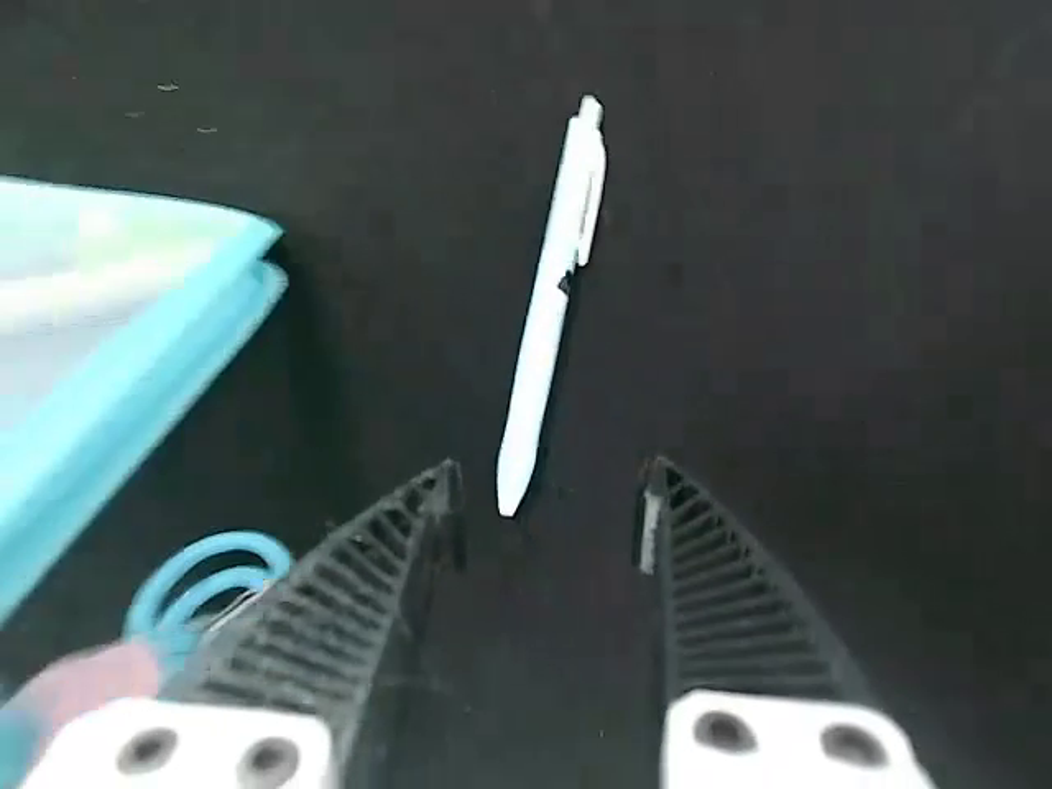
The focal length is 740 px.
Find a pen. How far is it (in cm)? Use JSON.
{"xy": [551, 304], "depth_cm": 24.7}
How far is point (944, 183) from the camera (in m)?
0.257
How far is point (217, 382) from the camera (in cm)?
24.8
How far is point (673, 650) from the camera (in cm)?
9.1
